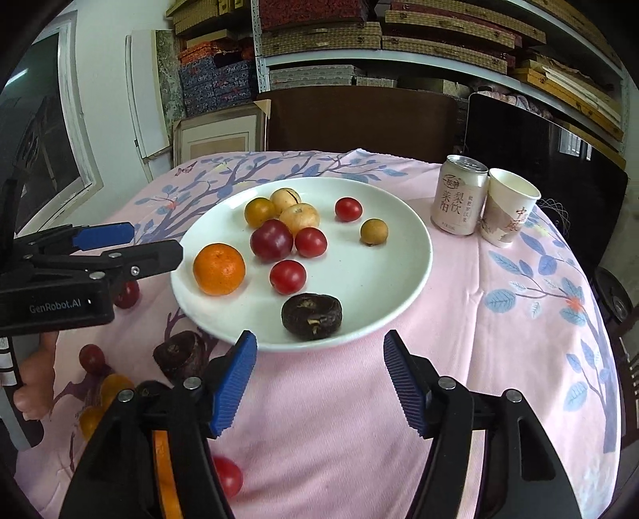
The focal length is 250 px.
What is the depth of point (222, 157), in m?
0.516
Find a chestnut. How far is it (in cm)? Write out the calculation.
Location: (312, 316)
Edge pixels: (281, 317), (342, 317)
Size in the image = 342 − 281 = 61 px
True size ≈ 4.3 cm
Depth = focal length × true size ÷ size in the image = 250 × 4.3 ÷ 61 = 17.6 cm
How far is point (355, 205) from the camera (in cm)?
27.2
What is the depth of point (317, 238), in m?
0.228
